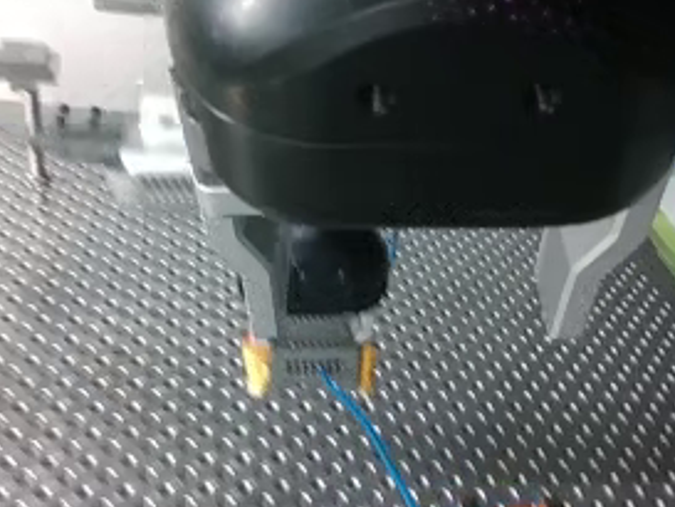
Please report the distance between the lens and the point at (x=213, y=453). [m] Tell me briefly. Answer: Relative to the camera, the point at (x=213, y=453) sits at a depth of 0.414 meters.
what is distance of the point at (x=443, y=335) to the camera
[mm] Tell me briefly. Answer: The point at (x=443, y=335) appears at a camera distance of 537 millimeters.
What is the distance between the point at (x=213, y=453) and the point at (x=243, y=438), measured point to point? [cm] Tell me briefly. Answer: The point at (x=213, y=453) and the point at (x=243, y=438) are 2.0 centimeters apart.
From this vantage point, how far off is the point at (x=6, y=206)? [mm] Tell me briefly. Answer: The estimated depth of the point at (x=6, y=206) from the camera is 594 millimeters.
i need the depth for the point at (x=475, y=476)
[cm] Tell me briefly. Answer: The point at (x=475, y=476) lies at roughly 42.8 centimeters from the camera.
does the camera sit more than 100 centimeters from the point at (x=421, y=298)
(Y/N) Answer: N
